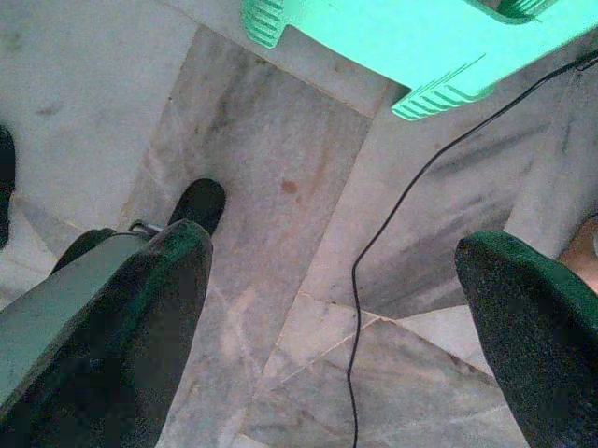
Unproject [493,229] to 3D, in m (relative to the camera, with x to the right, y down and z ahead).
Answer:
(0.373, 0.016, 0.719)

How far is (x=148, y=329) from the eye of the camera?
66 mm

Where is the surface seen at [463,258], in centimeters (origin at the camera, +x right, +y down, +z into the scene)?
(4.4, 1.0, 10.0)

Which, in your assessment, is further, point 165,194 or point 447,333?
point 447,333

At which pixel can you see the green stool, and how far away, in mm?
(392, 47), 451 mm

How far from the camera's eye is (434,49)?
0.42 metres

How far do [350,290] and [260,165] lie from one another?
282 millimetres

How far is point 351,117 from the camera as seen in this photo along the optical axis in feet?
2.13

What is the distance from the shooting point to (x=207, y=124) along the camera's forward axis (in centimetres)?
62.7

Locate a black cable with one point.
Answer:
(363, 251)

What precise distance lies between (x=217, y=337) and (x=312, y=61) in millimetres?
509

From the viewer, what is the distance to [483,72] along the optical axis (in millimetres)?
420

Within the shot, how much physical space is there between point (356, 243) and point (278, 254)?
14.2 centimetres

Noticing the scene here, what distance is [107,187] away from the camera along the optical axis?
62.7cm

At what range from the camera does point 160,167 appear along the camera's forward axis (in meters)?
0.63

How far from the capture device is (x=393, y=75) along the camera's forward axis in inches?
20.75

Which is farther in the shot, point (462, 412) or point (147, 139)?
point (462, 412)

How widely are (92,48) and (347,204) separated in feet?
1.59

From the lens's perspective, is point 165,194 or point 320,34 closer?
point 320,34
